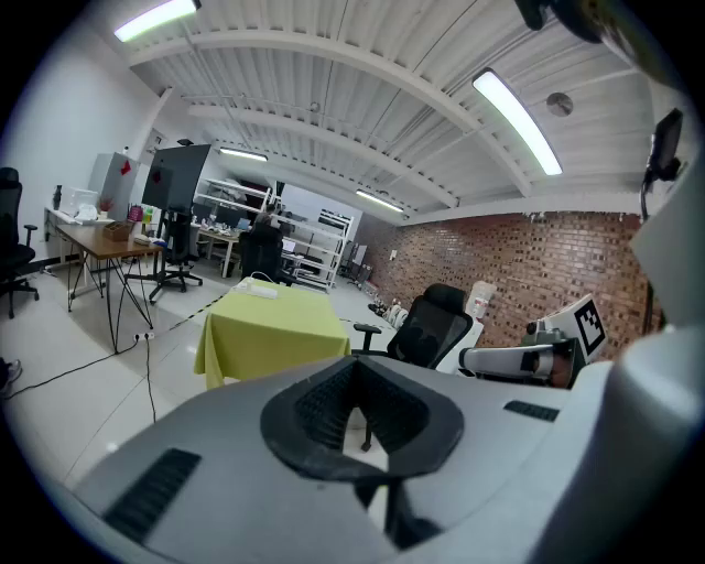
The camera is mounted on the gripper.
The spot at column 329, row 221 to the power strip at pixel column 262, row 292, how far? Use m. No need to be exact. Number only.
4.87
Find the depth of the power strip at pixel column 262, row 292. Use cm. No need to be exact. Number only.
84
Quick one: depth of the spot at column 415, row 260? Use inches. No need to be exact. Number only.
145
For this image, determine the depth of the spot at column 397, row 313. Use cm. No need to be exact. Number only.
331
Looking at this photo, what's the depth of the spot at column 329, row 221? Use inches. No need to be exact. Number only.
209
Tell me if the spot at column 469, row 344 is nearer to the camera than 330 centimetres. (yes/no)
yes
